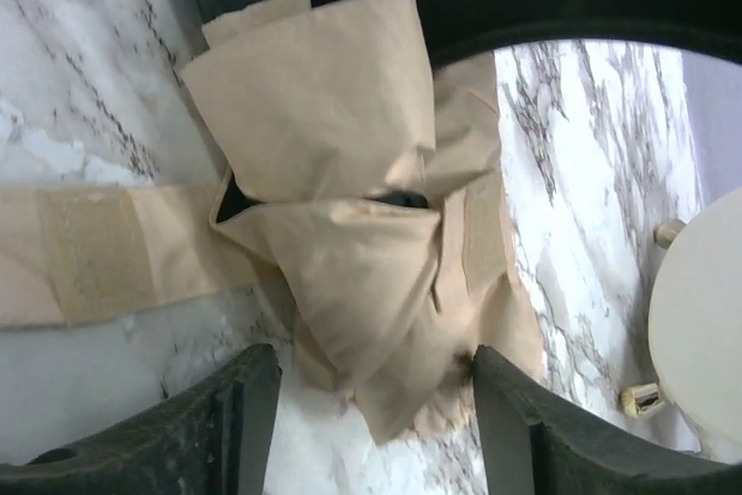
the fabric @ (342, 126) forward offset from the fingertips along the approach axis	1.1 centimeters
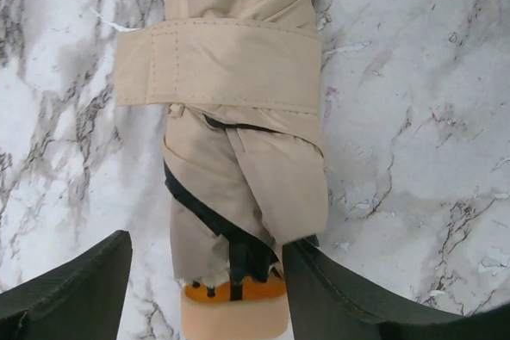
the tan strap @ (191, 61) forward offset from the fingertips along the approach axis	4.0 centimeters
